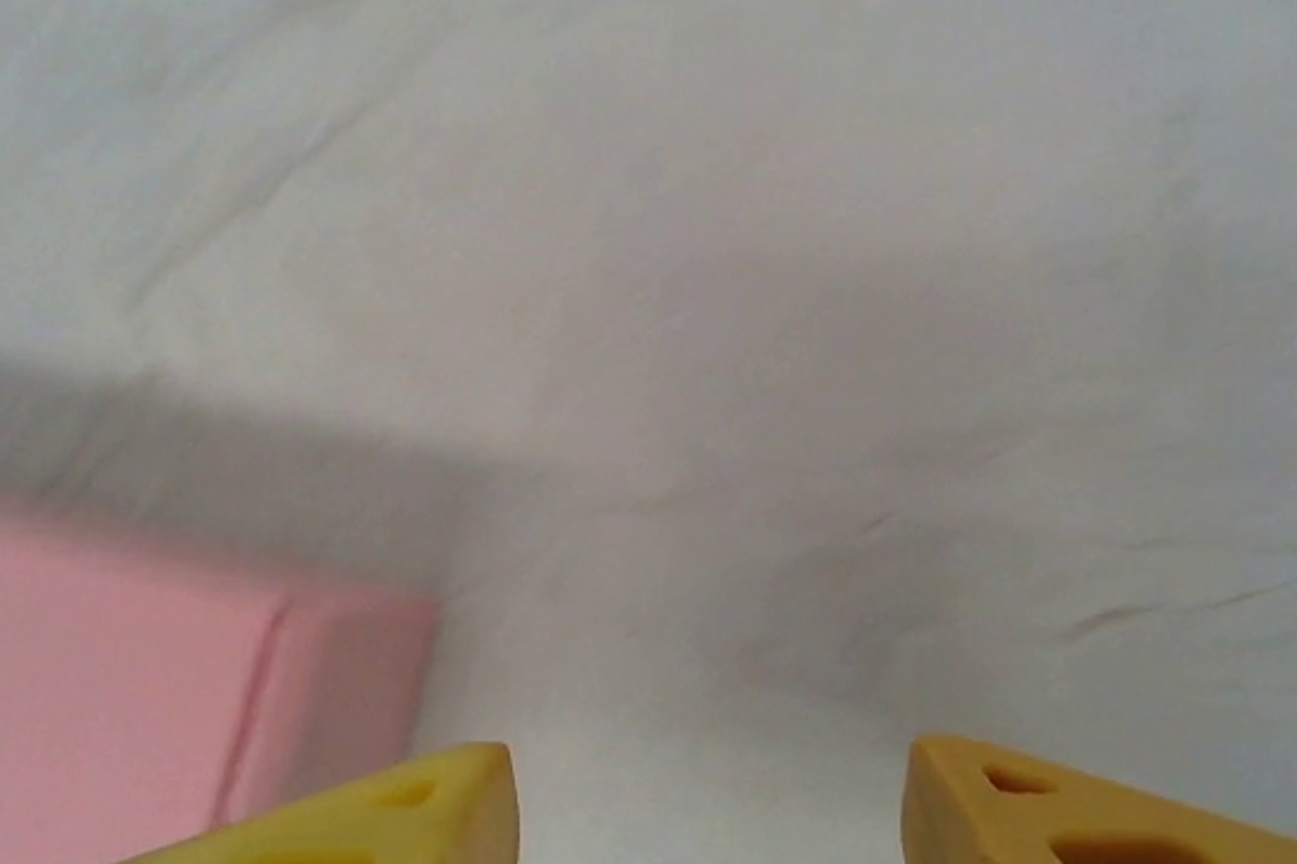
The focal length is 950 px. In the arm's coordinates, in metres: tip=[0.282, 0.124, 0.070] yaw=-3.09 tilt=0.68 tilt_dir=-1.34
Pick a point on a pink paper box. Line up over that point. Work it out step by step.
Pink paper box: pixel (90, 768)
Spot straight below the gripper: (758, 731)
Gap right in the image ≈ -0.093 m
Gap up in the image ≈ -0.002 m
Image right, in the arm's axes = (cos(yaw), sin(yaw)) = (cos(-3.09), sin(-3.09)) = (-0.999, -0.052)
Image up, in the arm's axes = (-sin(yaw), cos(yaw)) = (0.052, -0.999)
Move = gap right × image right + gap up × image up = -0.093 × (-0.999, -0.052) + (-0.002) × (0.052, -0.999) = (0.093, 0.007) m
Target = tip + move = (0.282, 0.124) + (0.093, 0.007) = (0.375, 0.131) m
Length of the move = √(0.093² + 0.007²) = 0.093 m
Lined up before the move (within 0.02 m)? 0.093 ≥ 0.02, so no
